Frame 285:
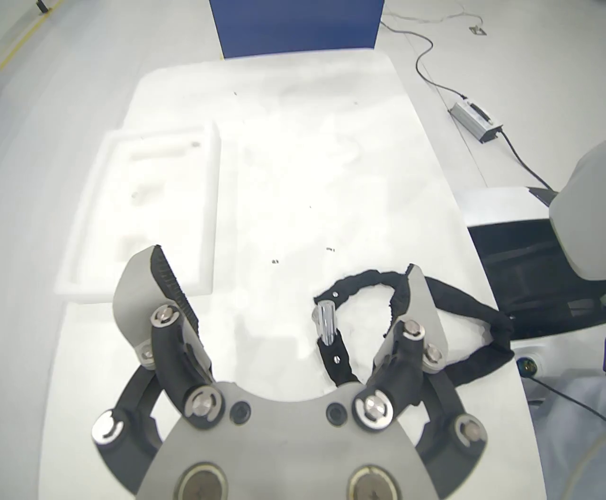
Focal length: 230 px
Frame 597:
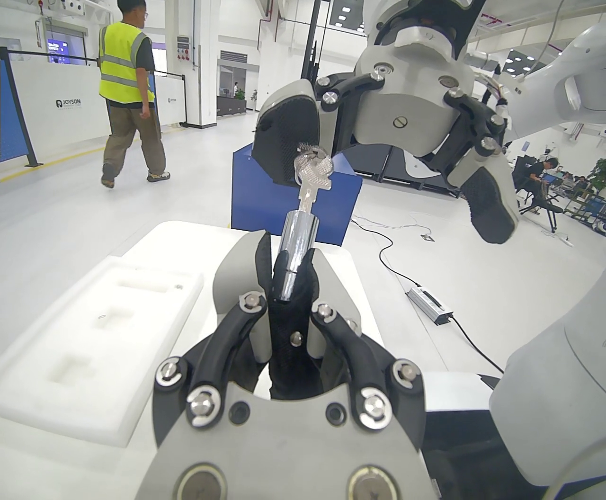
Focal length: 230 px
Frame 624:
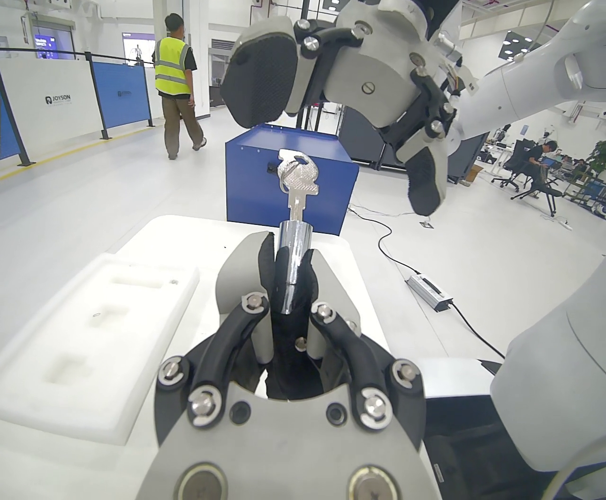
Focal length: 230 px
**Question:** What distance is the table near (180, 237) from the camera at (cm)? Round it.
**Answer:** Looks like 60 centimeters.

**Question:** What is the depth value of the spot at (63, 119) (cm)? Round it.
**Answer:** 265 centimeters or so.

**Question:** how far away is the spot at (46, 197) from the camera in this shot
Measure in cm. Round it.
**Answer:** 179 centimeters.

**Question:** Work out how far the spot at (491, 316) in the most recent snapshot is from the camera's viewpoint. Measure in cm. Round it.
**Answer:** 139 centimeters or so.

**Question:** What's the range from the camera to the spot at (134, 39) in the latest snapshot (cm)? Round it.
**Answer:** It's roughly 437 centimeters from the lens.

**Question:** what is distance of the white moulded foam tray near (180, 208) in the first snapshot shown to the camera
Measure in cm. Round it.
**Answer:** 33 centimeters.

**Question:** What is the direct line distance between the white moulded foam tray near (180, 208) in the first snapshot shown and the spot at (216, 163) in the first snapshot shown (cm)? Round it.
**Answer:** approx 11 centimeters

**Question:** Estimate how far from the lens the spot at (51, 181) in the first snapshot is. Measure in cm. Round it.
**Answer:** Depth: 118 centimeters.

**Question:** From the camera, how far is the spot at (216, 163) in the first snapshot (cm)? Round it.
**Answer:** 39 centimeters from the camera.

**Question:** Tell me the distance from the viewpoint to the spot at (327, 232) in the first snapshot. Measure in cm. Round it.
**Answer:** Somewhere near 34 centimeters.

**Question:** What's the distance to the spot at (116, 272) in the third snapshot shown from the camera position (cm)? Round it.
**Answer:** It's roughly 42 centimeters from the lens.

